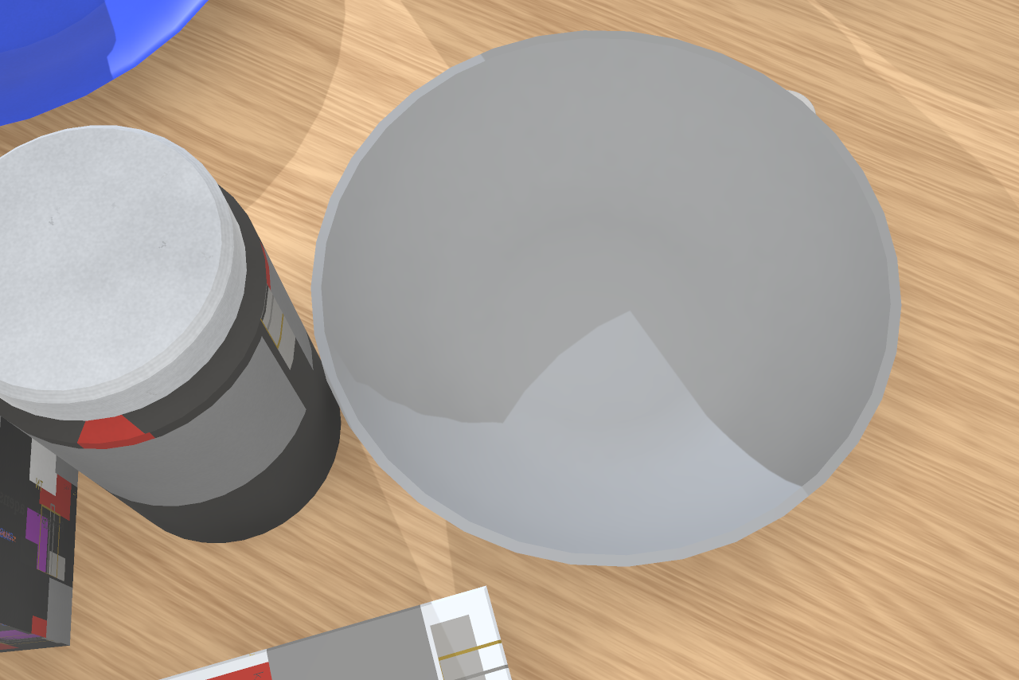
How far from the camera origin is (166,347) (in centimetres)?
22.5

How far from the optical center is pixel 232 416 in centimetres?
25.7

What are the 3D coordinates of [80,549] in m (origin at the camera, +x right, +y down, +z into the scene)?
(-0.127, 0.062, 0.339)

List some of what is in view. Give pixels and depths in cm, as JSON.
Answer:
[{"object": "bowl", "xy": [606, 298], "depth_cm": 36.0}]

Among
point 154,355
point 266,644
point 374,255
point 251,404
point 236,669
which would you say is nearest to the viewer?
point 154,355

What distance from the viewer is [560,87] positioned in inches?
14.44

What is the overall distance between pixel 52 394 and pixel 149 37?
0.196 metres

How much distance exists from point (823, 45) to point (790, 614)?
197 millimetres

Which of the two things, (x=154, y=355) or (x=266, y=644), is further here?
(x=266, y=644)

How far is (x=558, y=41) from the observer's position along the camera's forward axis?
358mm

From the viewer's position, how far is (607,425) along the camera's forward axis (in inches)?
13.58

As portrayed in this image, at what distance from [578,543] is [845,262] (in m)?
0.118

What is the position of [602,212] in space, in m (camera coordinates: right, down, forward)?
(0.030, -0.042, 0.372)

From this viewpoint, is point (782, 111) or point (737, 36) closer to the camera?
point (782, 111)

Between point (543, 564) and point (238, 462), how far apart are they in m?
0.101

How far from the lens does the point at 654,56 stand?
36.0 centimetres

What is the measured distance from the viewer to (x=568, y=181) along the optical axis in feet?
1.230

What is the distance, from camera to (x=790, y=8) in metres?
0.405
